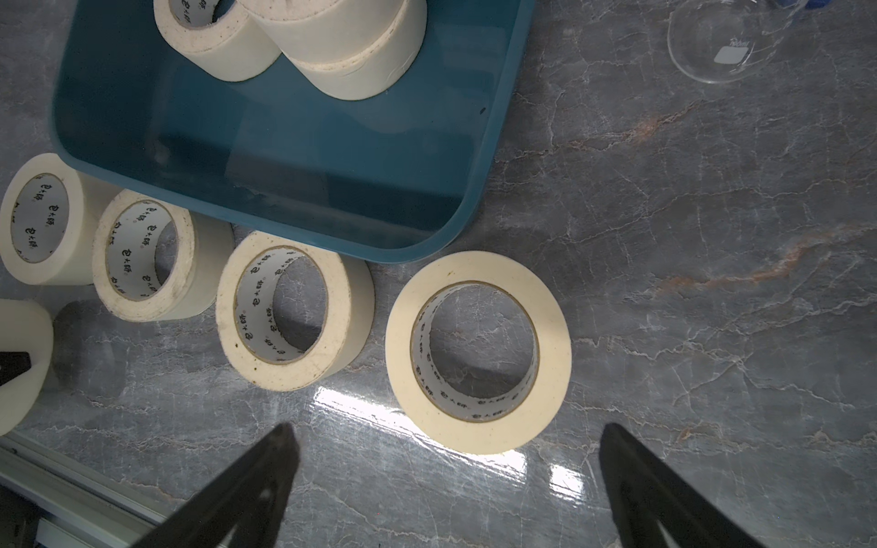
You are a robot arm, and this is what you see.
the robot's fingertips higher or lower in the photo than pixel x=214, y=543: higher
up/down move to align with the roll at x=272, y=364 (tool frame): down by 71 millimeters
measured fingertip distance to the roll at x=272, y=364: 179 millimeters
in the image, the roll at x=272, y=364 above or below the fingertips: above
